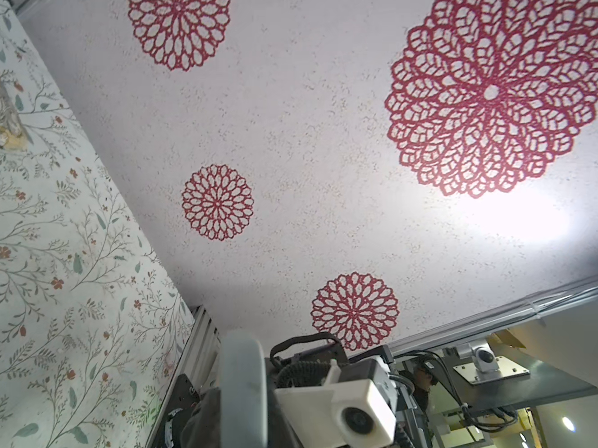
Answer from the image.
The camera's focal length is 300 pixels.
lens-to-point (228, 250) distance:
71.3 cm
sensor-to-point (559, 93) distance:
67.0 cm
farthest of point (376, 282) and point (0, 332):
point (376, 282)
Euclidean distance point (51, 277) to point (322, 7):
62.4 cm
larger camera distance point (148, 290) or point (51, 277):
point (148, 290)
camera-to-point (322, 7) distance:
59.0 cm
